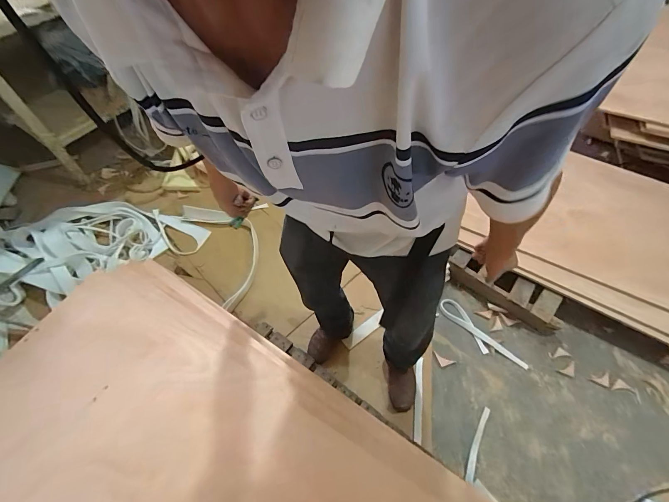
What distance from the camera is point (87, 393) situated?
0.845 m

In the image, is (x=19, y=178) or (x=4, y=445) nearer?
(x=4, y=445)

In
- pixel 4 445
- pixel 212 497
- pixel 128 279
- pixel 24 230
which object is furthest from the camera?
pixel 24 230

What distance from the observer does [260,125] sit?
21.7 cm

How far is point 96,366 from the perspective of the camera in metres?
0.886

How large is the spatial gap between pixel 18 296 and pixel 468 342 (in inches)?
75.64

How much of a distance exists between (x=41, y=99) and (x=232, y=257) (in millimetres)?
1112

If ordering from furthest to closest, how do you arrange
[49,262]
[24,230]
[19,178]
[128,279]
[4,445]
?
[19,178], [24,230], [49,262], [128,279], [4,445]

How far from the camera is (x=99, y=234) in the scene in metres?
1.550

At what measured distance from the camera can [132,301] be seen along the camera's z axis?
100.8cm

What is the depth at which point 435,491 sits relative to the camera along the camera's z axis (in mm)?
747

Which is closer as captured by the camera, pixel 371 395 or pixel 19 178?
pixel 371 395

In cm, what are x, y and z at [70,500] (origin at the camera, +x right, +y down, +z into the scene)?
(-60.5, 57.1, 72.0)

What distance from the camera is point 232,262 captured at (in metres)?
1.542

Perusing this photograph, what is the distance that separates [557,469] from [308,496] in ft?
3.015

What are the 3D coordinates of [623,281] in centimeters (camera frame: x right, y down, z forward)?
(122.4, 13.1, 133.1)

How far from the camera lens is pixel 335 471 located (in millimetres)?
753

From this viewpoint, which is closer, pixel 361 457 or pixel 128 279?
pixel 361 457

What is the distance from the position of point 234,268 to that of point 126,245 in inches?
20.65

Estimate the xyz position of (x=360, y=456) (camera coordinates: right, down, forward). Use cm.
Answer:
(6.5, 50.4, 77.1)

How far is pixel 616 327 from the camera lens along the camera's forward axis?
1.402m

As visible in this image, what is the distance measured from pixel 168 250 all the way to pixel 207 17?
1.550 metres

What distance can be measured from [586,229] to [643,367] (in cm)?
60.7
